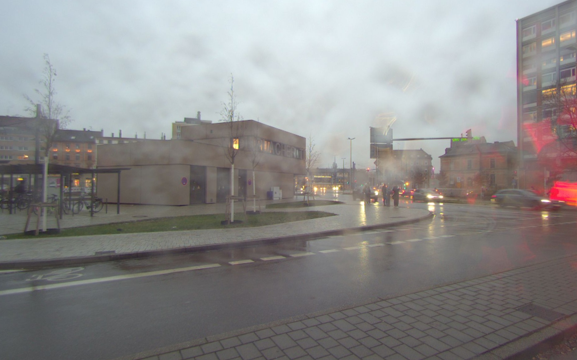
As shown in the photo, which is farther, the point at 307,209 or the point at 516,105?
the point at 516,105

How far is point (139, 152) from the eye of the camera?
2487cm

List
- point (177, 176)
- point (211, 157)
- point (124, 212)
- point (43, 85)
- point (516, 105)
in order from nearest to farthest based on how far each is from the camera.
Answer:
1. point (43, 85)
2. point (124, 212)
3. point (177, 176)
4. point (211, 157)
5. point (516, 105)

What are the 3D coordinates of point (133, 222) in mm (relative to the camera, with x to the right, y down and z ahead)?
(-6964, 1835, 14980)

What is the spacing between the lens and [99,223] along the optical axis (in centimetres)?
1440

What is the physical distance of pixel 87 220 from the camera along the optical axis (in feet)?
49.0

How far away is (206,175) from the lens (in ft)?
84.8

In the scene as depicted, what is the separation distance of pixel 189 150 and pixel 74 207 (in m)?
8.08

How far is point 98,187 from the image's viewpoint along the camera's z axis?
88.8 ft

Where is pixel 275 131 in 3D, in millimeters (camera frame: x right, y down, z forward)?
(-1439, -5091, 35731)

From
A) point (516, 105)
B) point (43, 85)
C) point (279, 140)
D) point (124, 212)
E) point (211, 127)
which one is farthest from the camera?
point (516, 105)

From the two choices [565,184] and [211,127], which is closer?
[565,184]

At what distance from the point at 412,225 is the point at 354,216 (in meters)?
3.56

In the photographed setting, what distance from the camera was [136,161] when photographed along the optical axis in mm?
25058

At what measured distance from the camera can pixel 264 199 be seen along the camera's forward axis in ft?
97.7

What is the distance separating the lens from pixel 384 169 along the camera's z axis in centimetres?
2574

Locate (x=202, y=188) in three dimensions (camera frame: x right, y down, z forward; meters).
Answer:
(-6.76, 0.62, 25.80)

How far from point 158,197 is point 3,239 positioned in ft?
48.8

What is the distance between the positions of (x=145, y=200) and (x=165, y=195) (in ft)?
6.97

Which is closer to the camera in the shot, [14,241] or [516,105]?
[14,241]

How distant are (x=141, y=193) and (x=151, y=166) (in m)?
2.17

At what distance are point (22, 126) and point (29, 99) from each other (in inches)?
40.5

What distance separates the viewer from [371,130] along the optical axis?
2587 centimetres
